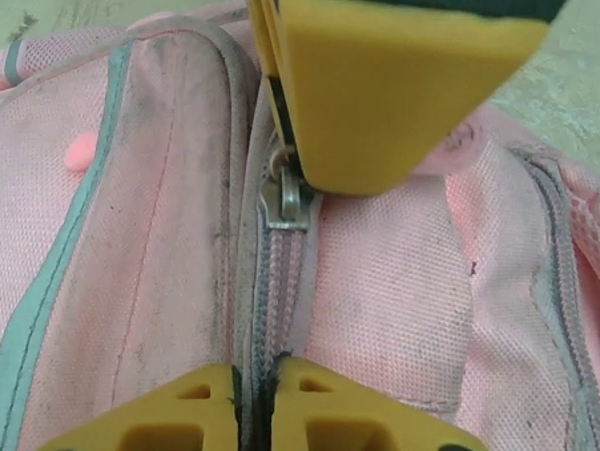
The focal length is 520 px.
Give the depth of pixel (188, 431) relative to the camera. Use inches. 2.8 inches
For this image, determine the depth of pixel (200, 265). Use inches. 4.5 inches
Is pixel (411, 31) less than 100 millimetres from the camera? Yes
